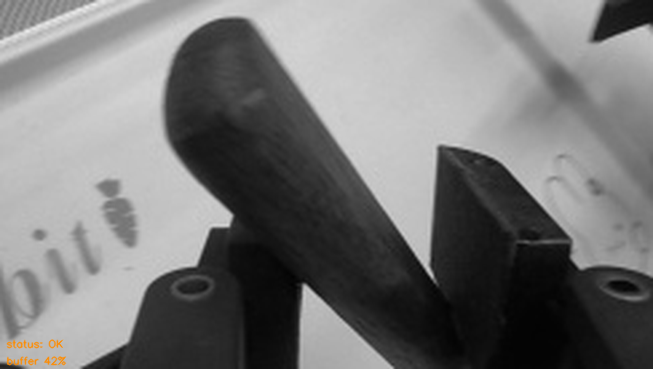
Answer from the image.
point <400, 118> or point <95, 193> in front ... point <95, 193>
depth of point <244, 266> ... 8.2 centimeters
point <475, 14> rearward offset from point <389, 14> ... 4.6 centimeters
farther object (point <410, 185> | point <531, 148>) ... point <531, 148>
